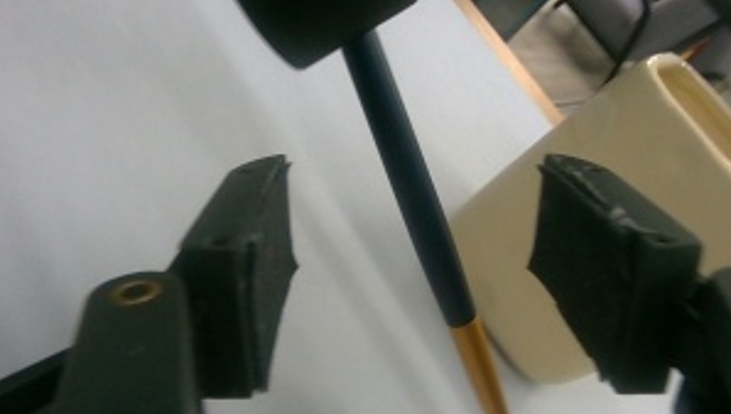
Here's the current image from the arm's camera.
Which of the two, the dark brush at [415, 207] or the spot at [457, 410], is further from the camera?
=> That's the spot at [457, 410].
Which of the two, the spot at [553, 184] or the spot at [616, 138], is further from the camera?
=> That's the spot at [616, 138].
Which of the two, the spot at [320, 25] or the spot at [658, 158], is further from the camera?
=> That's the spot at [658, 158].
